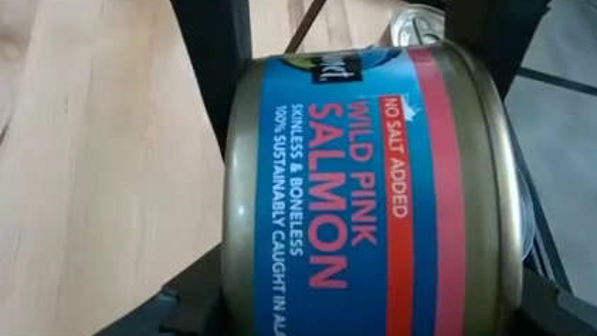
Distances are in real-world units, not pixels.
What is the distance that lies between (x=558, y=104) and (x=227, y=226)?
106.28 inches

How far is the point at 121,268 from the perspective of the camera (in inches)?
12.53

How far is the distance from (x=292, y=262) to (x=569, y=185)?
235.1cm

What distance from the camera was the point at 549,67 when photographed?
253.3 cm

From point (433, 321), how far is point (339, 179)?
0.085 feet

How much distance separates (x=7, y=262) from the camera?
0.291 meters

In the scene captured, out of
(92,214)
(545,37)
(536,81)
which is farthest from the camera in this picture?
(545,37)

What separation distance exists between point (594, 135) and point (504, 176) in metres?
2.764

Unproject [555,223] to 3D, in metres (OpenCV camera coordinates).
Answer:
(1.064, 0.230, 1.915)

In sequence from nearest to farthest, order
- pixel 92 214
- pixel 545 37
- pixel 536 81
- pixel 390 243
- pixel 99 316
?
pixel 390 243 < pixel 99 316 < pixel 92 214 < pixel 536 81 < pixel 545 37

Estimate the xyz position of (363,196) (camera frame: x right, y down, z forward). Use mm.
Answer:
(10, 4, 70)

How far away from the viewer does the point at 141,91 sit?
395 mm

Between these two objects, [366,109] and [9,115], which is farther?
[9,115]

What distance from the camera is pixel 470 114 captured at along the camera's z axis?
0.074m

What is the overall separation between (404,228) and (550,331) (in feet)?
0.077

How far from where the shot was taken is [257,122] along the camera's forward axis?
77 mm

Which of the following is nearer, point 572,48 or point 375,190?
point 375,190

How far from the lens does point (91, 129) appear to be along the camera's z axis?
36.0cm

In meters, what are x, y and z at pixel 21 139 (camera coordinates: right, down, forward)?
(-0.203, -0.021, 0.333)

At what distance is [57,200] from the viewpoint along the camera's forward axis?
1.059 ft

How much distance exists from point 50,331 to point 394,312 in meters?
0.284

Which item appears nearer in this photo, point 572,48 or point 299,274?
point 299,274

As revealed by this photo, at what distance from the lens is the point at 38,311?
285mm
